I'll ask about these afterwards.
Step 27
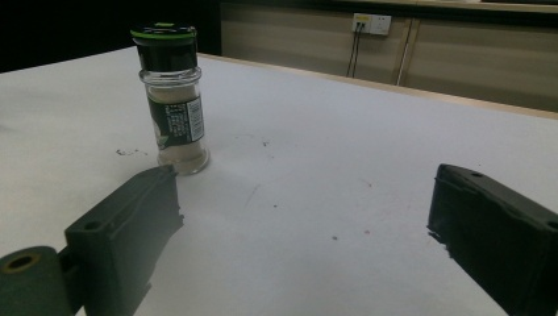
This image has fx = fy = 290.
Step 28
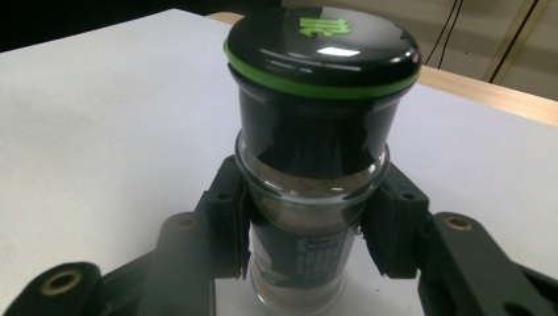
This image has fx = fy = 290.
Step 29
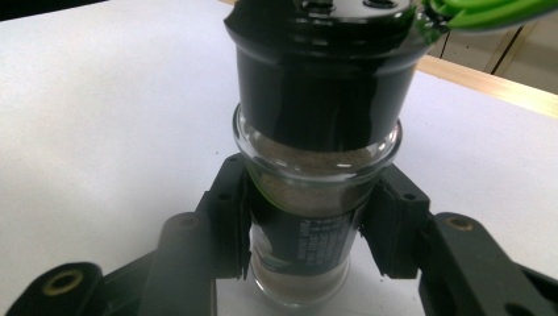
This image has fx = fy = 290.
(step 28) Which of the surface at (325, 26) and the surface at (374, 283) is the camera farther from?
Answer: surface at (374, 283)
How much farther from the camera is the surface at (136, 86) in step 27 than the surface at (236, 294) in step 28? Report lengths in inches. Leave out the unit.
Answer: 11.0
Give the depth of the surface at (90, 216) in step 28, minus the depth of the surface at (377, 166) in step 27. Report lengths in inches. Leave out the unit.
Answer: -3.6
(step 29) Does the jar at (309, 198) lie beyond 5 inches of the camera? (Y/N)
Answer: N
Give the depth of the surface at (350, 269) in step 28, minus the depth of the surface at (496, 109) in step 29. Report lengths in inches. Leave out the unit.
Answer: -3.5
